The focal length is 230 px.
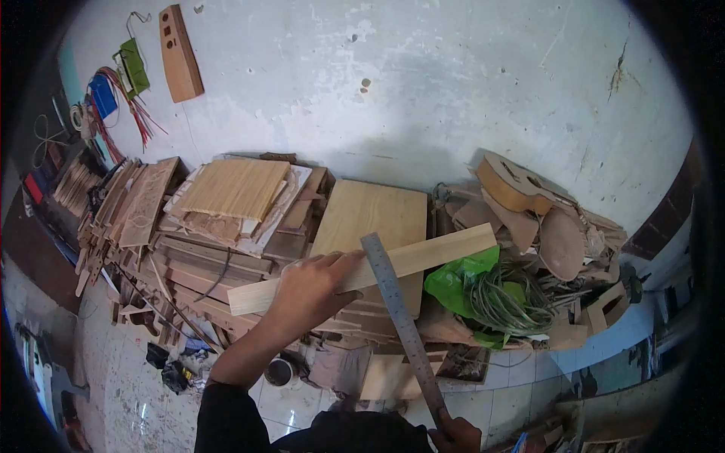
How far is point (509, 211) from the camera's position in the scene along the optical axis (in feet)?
1.97

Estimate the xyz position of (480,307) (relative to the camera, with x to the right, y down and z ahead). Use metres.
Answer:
(0.356, 0.200, 0.562)

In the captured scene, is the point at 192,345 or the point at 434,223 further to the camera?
the point at 192,345

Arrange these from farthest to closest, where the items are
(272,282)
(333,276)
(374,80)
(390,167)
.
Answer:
(390,167) → (374,80) → (272,282) → (333,276)

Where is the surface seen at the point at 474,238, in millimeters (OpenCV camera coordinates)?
(203, 3, 354)

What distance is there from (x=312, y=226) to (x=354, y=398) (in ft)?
3.42

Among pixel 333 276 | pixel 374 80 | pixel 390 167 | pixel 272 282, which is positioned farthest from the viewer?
pixel 390 167

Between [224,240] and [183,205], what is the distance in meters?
0.28

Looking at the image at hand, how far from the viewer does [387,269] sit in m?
0.34

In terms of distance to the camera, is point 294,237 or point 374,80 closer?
point 374,80

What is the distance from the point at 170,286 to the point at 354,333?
0.82 m

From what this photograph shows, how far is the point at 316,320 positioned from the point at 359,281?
0.09 meters

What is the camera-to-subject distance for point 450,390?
113.7cm

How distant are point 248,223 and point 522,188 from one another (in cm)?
82.6

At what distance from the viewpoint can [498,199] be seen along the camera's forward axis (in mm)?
578

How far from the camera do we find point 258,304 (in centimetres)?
32.2

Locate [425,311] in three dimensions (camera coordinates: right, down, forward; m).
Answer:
(0.257, 0.269, 0.773)

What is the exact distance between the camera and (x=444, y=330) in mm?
727

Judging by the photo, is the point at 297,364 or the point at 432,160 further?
the point at 297,364

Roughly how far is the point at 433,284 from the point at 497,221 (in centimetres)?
32.7

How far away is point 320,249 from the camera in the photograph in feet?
2.38

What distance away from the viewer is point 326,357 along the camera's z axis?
1.19 metres

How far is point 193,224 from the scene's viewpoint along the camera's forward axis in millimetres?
660
